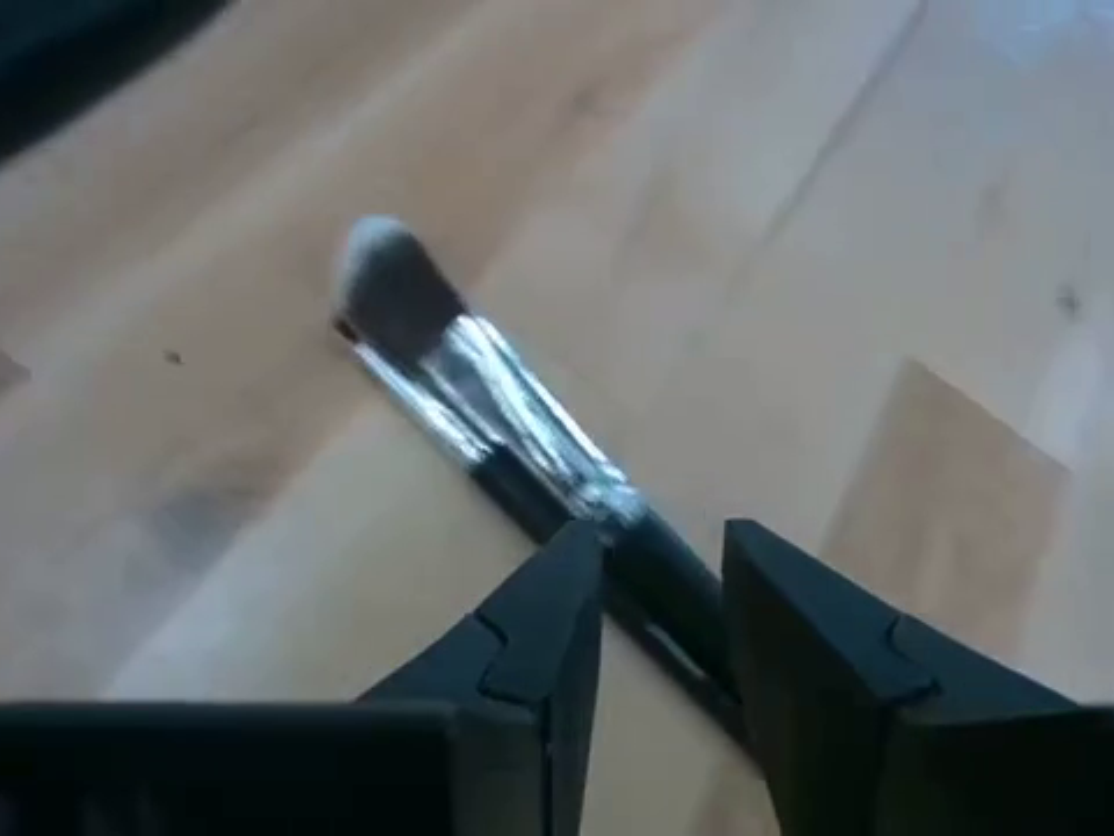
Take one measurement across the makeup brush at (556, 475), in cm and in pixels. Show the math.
Real size ~ 2.1 cm
Edges: (511, 516), (592, 444)
Size in the image = sqrt((592 - 511)**2 + (516 - 444)**2) = 108 px
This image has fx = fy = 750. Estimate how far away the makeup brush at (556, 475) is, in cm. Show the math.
Depth = focal length * real size / size in the image = 750 * 2.1 / 108 = 14.6 cm
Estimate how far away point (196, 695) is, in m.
0.113
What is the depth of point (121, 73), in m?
0.149
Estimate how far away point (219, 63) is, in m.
0.156
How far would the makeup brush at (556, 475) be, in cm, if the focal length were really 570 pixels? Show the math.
Depth = focal length * real size / size in the image = 570 * 2.1 / 108 = 11.1 cm
